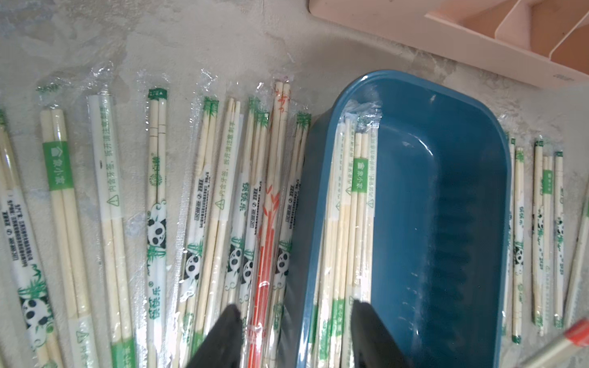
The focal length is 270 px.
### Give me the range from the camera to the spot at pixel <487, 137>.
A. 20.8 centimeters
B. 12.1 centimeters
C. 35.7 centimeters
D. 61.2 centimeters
A

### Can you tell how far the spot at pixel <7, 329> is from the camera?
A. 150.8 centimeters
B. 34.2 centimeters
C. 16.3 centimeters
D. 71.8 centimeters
C

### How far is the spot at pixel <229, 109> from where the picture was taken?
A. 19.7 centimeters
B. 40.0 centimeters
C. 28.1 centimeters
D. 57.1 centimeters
A

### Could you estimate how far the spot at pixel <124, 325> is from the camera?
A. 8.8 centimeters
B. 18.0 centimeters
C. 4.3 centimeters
B

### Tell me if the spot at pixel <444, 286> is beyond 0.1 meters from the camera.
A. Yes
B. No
A

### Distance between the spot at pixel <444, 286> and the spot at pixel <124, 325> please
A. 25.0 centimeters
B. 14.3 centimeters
A

